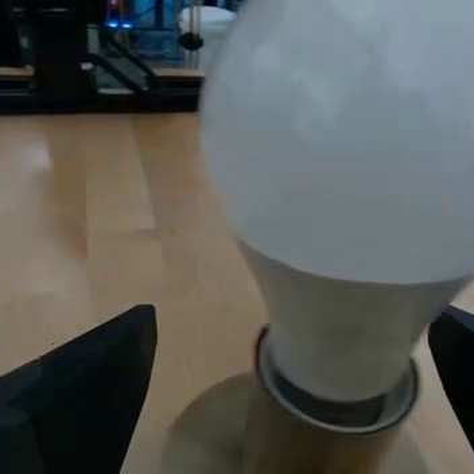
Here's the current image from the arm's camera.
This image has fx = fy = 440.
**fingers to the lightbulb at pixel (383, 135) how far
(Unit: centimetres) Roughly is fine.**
Close to 6 cm.

